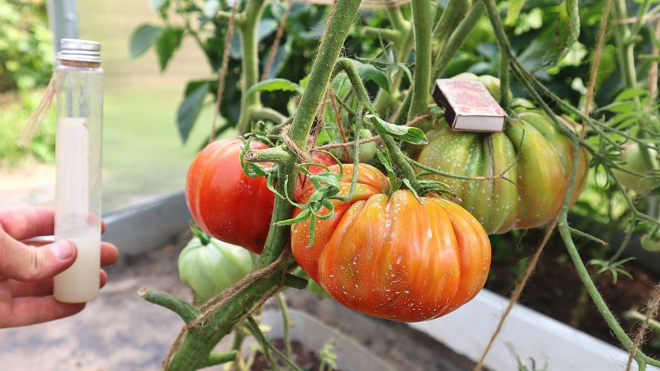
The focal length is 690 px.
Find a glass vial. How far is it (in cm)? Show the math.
Pixel: (79, 166)
Edges: (79, 41), (79, 302)
Size in pixels = 302 - 41 = 261 px
Actual size: about 17.1 cm
Depth = focal length * actual size / size in pixels = 690 * 17.1 / 261 = 45.2 cm
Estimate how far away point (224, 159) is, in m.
0.409
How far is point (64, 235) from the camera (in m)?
0.462
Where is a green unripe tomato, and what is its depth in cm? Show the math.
Pixel: (212, 267)
Edges: (179, 274), (251, 258)
Size in pixels = sqrt((251 - 179)^2 + (274 - 258)^2) = 74 px
Actual size: about 5.9 cm
Depth = focal length * actual size / size in pixels = 690 * 5.9 / 74 = 55.0 cm
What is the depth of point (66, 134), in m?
0.442
